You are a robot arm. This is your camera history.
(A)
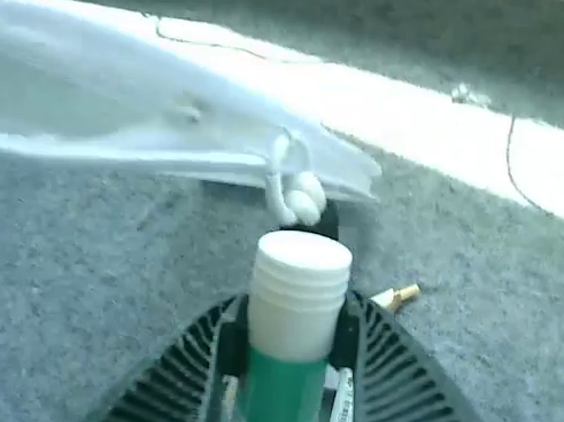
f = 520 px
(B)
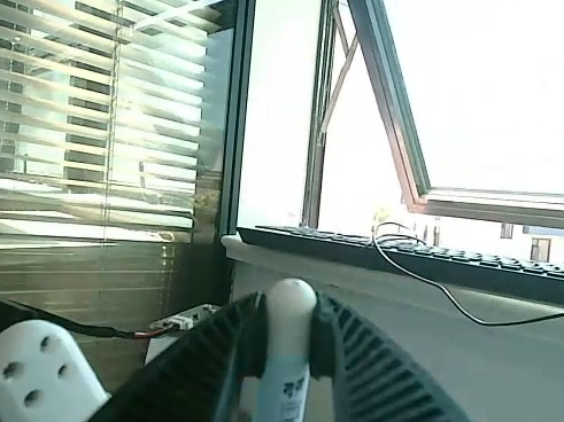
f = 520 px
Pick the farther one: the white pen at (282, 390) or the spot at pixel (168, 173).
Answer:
the spot at pixel (168, 173)
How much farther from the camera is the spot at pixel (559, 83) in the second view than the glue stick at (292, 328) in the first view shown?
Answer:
0.693 metres
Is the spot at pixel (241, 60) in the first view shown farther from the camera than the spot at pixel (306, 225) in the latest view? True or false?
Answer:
false
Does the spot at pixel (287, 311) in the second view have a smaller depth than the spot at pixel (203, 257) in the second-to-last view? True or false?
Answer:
true
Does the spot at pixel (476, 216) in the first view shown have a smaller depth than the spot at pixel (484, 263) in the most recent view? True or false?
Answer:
true
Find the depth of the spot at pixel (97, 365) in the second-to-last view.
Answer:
0.305 metres
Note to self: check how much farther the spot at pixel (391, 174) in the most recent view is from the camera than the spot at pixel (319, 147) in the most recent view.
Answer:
0.147 metres
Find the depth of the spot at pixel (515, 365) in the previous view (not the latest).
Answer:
0.265 metres
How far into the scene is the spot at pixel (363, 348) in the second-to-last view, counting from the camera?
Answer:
0.105 metres
